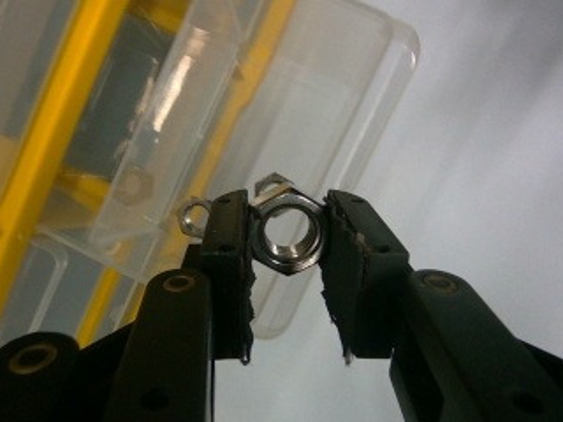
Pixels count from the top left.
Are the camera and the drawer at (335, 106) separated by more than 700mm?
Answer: Nope
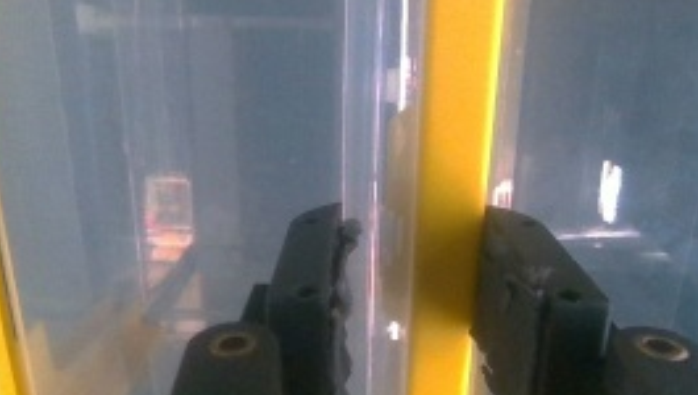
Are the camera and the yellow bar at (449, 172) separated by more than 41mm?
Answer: Yep
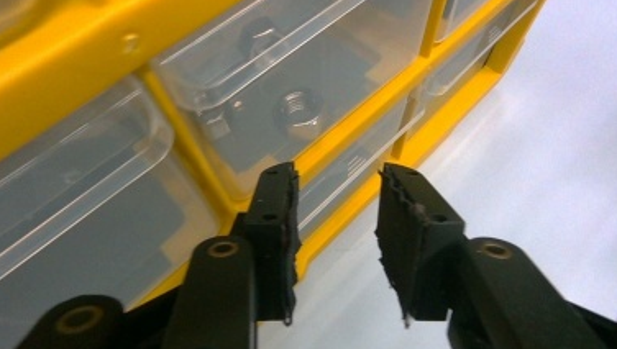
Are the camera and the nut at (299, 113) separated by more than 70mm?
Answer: Yep
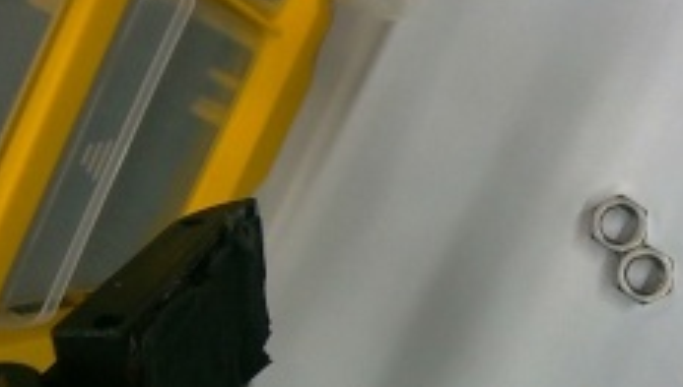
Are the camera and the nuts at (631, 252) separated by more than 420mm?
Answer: Nope
